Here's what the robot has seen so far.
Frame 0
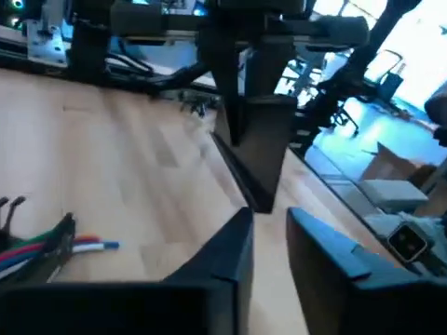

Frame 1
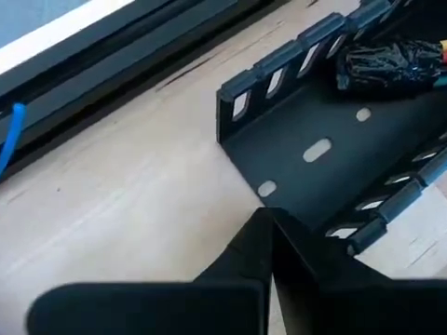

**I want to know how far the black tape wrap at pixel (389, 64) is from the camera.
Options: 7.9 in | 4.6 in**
4.6 in

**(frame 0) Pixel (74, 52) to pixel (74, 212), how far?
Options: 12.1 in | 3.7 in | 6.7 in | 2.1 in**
12.1 in

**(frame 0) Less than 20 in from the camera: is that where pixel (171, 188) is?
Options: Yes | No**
Yes

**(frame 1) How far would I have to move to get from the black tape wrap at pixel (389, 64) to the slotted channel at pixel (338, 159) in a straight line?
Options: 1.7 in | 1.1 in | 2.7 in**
1.7 in

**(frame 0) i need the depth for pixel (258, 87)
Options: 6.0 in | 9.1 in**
9.1 in

